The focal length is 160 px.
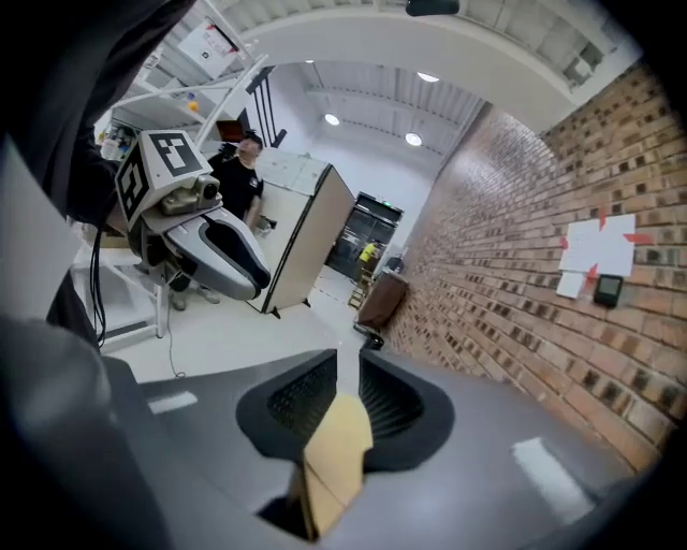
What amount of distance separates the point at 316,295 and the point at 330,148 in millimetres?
5413

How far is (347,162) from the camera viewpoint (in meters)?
5.104

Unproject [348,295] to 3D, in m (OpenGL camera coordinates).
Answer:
(0.015, -0.568, -3.786)

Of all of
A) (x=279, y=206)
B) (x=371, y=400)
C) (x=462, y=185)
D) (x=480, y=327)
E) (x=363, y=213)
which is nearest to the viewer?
(x=371, y=400)

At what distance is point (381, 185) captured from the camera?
5.035 m

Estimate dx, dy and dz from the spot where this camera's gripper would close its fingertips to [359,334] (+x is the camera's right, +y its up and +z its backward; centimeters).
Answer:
(17.4, -87.2, -219.3)

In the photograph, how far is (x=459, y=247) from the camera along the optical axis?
128.8 centimetres

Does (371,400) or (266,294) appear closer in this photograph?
(371,400)

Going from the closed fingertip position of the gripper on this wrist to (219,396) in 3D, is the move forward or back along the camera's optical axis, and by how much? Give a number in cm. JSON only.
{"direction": "back", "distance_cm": 6.2}

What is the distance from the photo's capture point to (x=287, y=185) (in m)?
1.470

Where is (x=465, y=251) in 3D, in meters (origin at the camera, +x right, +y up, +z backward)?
(0.958, 0.162, -1.156)

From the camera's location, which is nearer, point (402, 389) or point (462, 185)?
point (402, 389)

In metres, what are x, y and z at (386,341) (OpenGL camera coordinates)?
(0.492, -0.870, -1.922)

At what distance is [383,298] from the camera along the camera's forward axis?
2.150 meters

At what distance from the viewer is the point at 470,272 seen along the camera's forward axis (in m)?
0.965

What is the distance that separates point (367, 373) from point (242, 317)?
1.750 m

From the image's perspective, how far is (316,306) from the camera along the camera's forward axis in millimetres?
2514

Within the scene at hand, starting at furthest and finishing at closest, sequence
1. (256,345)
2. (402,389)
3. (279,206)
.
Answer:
1. (279,206)
2. (256,345)
3. (402,389)

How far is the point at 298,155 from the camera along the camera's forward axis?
4.702 ft

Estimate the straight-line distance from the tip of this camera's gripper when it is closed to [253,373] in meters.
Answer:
0.056

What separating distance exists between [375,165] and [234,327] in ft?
19.379

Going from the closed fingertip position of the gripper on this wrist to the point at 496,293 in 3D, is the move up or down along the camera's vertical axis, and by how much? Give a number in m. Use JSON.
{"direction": "down", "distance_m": 0.057}

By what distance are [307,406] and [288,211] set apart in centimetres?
166.2

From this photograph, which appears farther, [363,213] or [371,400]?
[363,213]

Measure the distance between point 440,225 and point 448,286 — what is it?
1390 mm

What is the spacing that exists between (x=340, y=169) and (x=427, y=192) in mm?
3088

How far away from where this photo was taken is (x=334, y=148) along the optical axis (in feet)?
16.777
